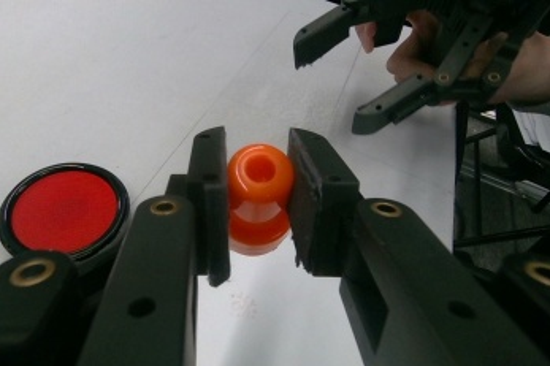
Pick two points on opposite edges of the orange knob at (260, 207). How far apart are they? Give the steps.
Real size: about 3.7 cm
Edge pixels: (260, 144), (260, 254)
Apparent size = 254 - 144 = 110 px
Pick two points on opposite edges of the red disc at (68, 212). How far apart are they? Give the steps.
Real size: about 5.5 cm
Edge pixels: (11, 212), (116, 212)
Apparent size = 116 - 11 = 105 px
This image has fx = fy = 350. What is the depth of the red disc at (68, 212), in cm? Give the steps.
Depth = focal length * real size / apparent size = 350 * 5.5 / 105 = 18.3 cm
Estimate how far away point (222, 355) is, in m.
0.17
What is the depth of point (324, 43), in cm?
21.1
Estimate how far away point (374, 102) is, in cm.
17.8
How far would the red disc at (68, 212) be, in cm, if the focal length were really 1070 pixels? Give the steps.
Depth = focal length * real size / apparent size = 1070 * 5.5 / 105 = 56.0 cm
